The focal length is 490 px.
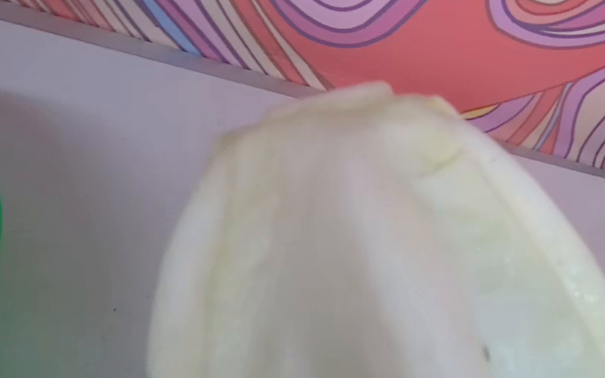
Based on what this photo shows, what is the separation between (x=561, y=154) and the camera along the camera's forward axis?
1.947 feet

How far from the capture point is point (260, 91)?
0.51 m

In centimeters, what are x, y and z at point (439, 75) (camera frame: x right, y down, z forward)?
(15.0, -11.6, 52.4)

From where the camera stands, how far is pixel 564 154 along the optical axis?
0.59m

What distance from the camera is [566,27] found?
0.46m

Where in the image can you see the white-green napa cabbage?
(363, 366)

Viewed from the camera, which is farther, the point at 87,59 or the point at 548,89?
the point at 548,89

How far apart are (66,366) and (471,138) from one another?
1.027ft

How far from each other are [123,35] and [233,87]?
101mm

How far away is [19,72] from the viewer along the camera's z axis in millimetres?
455

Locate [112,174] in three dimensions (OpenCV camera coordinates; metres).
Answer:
(-0.128, -0.008, 0.421)

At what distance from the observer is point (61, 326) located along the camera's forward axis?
349 mm

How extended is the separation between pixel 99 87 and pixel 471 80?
344mm

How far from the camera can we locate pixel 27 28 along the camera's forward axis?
482 millimetres

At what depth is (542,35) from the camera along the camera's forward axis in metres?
0.47

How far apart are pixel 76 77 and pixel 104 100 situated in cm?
2.7
